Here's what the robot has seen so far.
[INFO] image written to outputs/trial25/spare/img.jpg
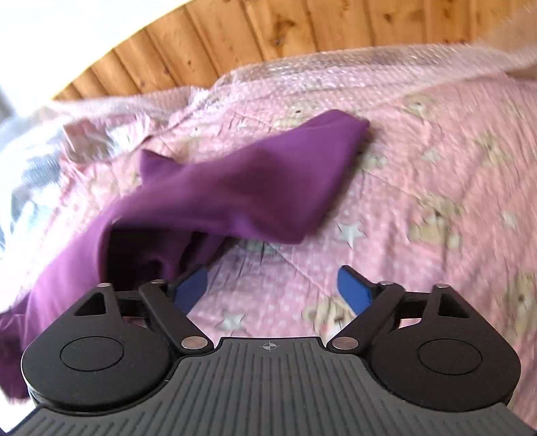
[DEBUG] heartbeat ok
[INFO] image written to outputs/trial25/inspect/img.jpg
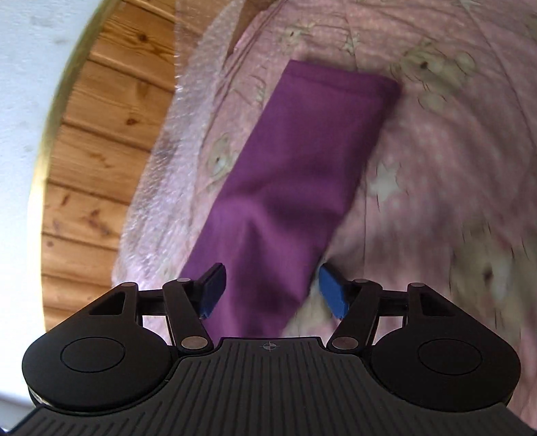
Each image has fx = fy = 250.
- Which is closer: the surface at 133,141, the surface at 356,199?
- the surface at 356,199
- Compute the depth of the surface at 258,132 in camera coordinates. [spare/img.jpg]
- 0.368 metres
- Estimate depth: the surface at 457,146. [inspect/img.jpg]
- 0.112 metres
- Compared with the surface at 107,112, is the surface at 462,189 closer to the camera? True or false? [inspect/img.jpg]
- true
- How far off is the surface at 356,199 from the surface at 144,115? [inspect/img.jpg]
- 0.267 metres
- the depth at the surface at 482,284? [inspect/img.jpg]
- 0.088 metres
